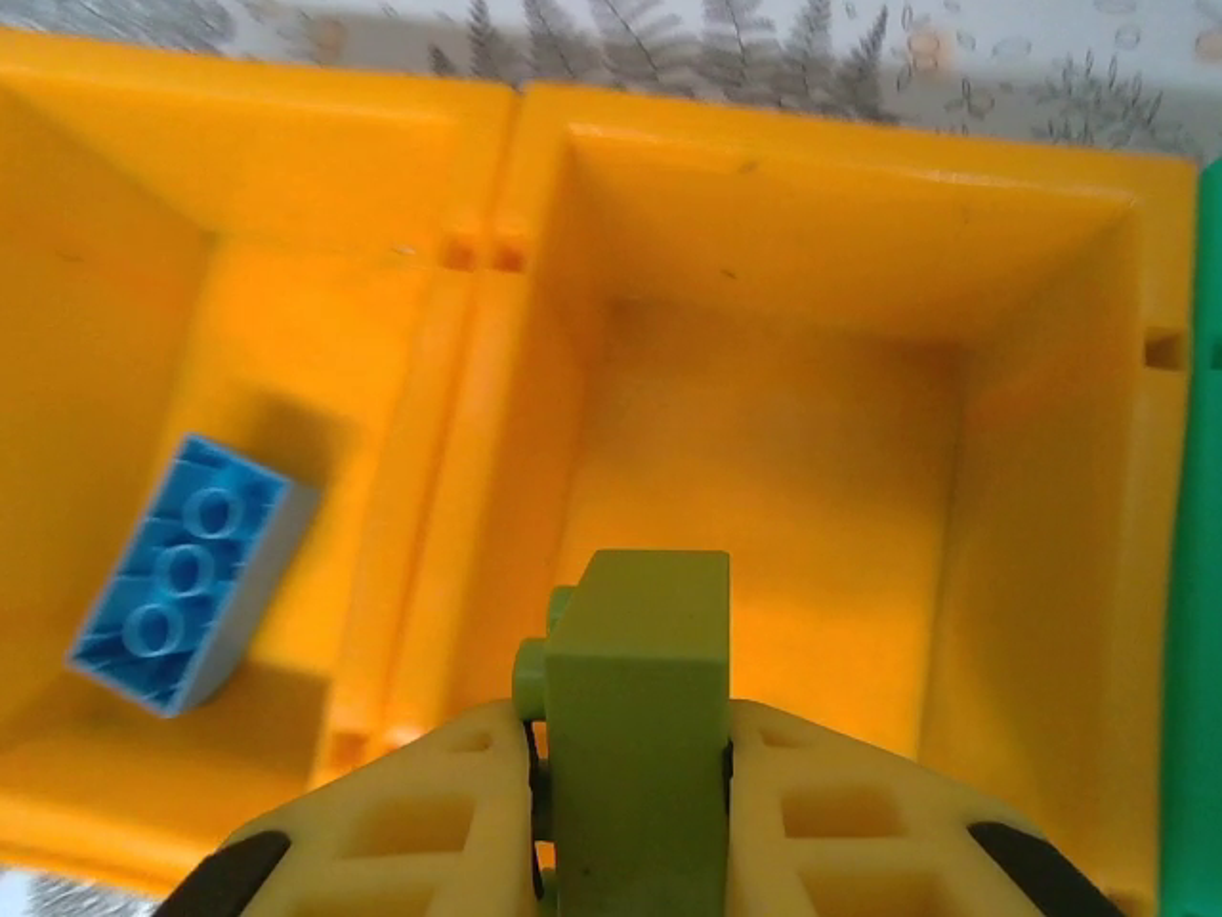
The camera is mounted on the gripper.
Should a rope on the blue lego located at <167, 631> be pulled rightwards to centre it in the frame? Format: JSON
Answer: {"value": "yes"}
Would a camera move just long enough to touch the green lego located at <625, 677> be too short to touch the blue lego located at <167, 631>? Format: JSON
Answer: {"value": "yes"}
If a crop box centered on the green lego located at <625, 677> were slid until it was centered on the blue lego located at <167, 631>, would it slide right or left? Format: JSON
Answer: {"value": "left"}
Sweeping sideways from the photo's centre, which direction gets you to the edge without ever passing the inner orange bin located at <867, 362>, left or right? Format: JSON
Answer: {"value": "left"}
